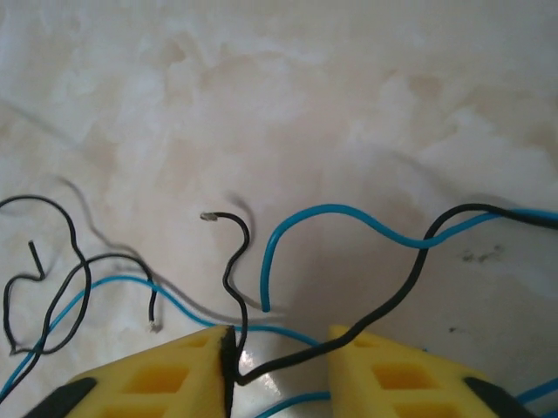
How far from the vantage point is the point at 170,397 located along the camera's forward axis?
0.06 metres

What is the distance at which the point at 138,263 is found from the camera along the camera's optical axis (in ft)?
0.43

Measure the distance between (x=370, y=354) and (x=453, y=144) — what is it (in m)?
0.06

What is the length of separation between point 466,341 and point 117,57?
0.553ft

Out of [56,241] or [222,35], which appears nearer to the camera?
[222,35]

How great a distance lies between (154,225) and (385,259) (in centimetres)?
8.5

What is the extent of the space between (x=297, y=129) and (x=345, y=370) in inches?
2.90

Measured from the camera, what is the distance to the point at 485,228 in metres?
0.09

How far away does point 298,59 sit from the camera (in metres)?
0.11

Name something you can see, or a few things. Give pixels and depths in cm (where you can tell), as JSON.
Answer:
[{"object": "black cable", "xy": [227, 273]}, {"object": "bench", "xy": [305, 104], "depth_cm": 11.2}, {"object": "blue cable", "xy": [327, 207]}]

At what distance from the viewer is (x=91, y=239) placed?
0.14 meters

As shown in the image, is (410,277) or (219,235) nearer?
(410,277)

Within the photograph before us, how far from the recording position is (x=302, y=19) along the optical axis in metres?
0.12

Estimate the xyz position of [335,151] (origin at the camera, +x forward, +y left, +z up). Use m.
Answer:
(0.106, -0.017, 0.019)

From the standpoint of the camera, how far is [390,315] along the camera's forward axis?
0.10 meters

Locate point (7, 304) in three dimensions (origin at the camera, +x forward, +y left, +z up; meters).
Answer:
(0.161, 0.129, -0.044)

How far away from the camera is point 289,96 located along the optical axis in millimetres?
114

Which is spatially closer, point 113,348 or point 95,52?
point 113,348
